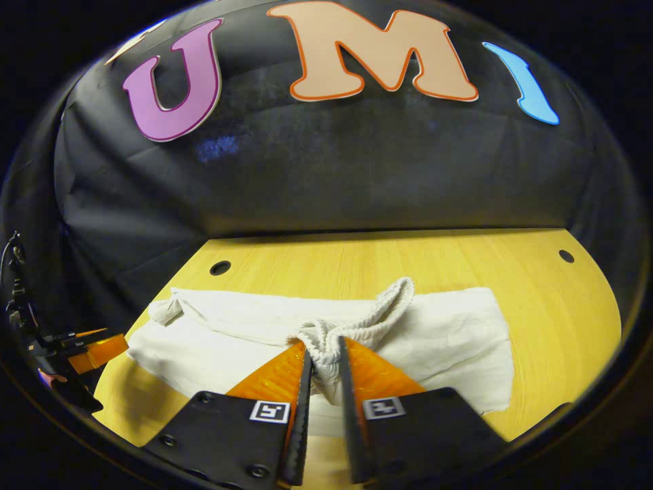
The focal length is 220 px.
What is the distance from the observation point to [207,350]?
25.3 centimetres

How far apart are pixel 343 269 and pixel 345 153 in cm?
25.5

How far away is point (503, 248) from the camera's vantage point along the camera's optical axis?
0.37 metres

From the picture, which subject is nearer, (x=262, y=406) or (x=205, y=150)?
(x=262, y=406)

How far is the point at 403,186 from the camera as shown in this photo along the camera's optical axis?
16.32 inches

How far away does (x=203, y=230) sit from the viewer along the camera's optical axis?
1.854 feet

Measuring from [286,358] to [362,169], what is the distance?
38.9cm

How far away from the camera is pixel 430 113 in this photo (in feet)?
0.98

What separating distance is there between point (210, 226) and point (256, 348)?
1.424 feet

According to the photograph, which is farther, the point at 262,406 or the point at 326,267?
the point at 326,267

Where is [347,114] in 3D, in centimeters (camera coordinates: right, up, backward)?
(4.0, 26.4, -32.4)

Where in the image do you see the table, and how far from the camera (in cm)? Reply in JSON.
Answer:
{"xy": [375, 262], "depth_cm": 42.7}

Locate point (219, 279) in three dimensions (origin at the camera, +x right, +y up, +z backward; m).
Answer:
(-0.239, -0.086, -0.441)

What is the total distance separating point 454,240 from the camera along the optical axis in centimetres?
43.9

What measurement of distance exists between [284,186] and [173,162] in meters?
0.30

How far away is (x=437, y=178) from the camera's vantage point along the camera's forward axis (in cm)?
38.8

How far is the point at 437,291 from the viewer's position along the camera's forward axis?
33.7 centimetres

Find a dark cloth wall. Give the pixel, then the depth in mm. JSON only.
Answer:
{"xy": [327, 170], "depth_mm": 409}

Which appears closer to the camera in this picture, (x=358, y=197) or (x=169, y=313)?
(x=169, y=313)
